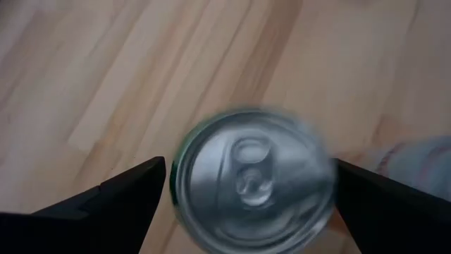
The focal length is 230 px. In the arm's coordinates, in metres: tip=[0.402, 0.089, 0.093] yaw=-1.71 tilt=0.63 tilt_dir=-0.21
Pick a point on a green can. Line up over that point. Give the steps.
Green can: pixel (254, 176)
Going straight down, the gripper lands at: (248, 168)
Gap right in the image ≈ -0.002 m
Gap up in the image ≈ -0.006 m
Image right, in the arm's axes = (cos(yaw), sin(yaw)) = (cos(-1.71), sin(-1.71)) = (-0.139, -0.990)
Image up, in the arm's axes = (-sin(yaw), cos(yaw)) = (0.990, -0.139)
Move = gap right · image right + gap up · image up = -0.002 · (-0.139, -0.990) + (-0.006) · (0.990, -0.139) = (-0.006, 0.003) m
Target = tip + move = (0.402, 0.089) + (-0.006, 0.003) = (0.396, 0.092) m
Length of the move = √((-0.006)² + 0.003²) = 0.007 m
Lined up before the move (within 0.02 m)? 0.007 < 0.02, so yes
